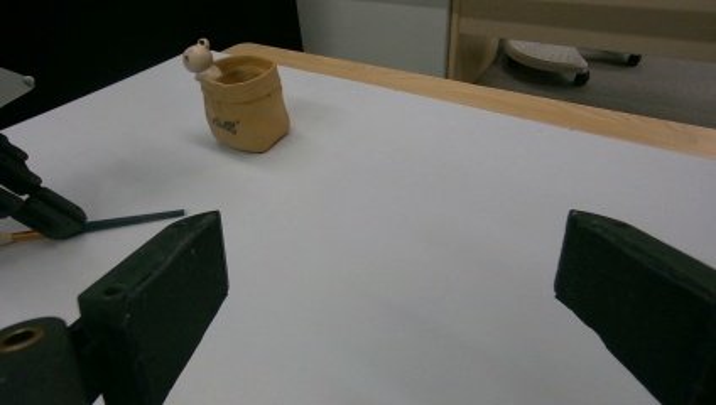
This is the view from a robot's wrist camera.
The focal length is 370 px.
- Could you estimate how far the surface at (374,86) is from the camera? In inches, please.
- 18.3 inches or so.
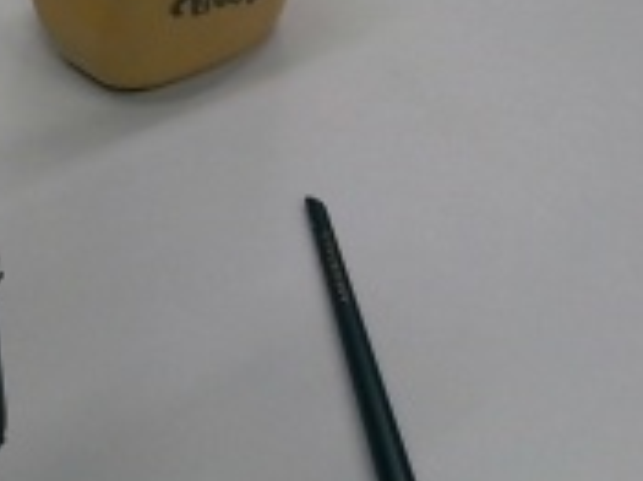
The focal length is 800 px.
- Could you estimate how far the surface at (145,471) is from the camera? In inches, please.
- 6.8 inches or so.
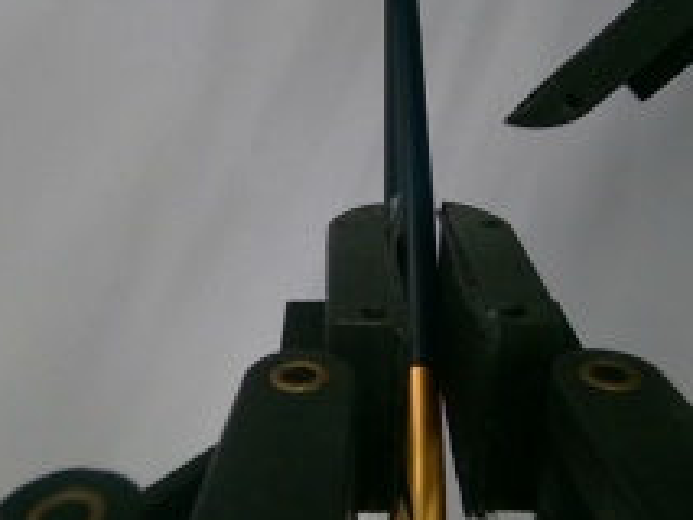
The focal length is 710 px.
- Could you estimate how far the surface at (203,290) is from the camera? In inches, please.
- 8.2 inches or so.
